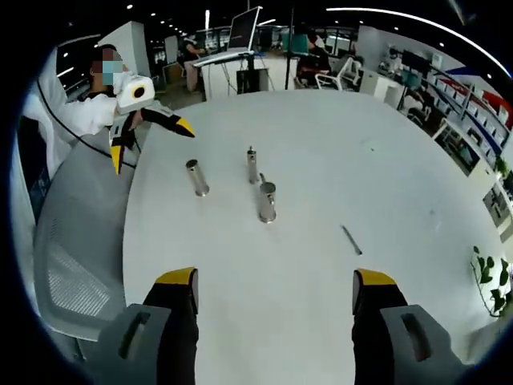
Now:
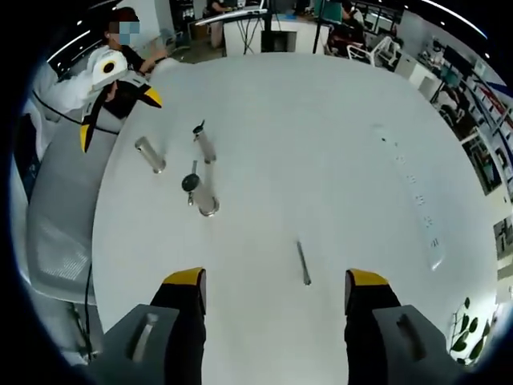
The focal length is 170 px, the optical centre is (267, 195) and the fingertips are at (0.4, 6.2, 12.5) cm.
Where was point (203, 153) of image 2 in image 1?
[249, 174]
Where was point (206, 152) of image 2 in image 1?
[251, 173]
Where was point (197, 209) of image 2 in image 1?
[259, 220]
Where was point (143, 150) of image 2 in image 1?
[195, 171]
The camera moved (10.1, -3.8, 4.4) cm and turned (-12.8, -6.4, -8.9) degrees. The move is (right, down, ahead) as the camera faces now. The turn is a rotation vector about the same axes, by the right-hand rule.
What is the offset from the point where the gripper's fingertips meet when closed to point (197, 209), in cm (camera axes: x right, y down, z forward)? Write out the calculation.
In image 1: (259, 220)
Lens distortion: small
Corrected for the turn = (259, 220) rotated by (12.8, 6.4, 8.9) degrees = (277, 182)
Shift in x = 277 - 197 = 80 px
Pixels from centre = 277 - 267 = 10 px
Depth = (focal length · move right - pixels from centre · move ahead) / shift = (170 · 10.1 - 10 · 4.4) / 80 = (1717 - 44) / 80 = 1673 / 80 = 20.9 cm
Right of the camera ≈ -9.2 cm
Down from the camera ≈ 1.8 cm
Offset = (right, down, depth) - fingertips = (-9.2, 1.8, 20.9) - (0.4, 6.2, 12.5) = (-9.6, -4.4, 8.4) cm
Between the fingers? no
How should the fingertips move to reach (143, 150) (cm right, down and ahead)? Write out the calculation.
In image 1: (195, 171)
Lens distortion: too large to triangulate
Depth by eye ≈ 18.1 cm
Right of the camera ≈ -16.9 cm
Down from the camera ≈ -6.2 cm
Offset = (right, down, depth) - fingertips = (-16.9, -6.2, 18.1) - (0.4, 6.2, 12.5) = (-17.3, -12.4, 5.6) cm
Between the fingers? no
